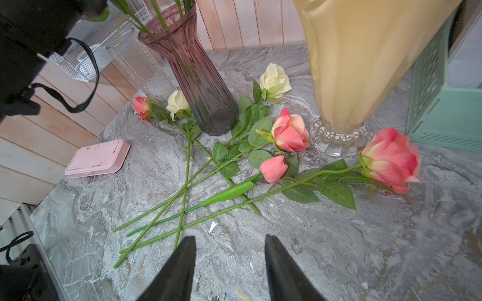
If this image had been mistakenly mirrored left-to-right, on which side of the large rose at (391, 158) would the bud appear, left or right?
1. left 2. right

2

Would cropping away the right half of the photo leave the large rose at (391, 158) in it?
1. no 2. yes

1

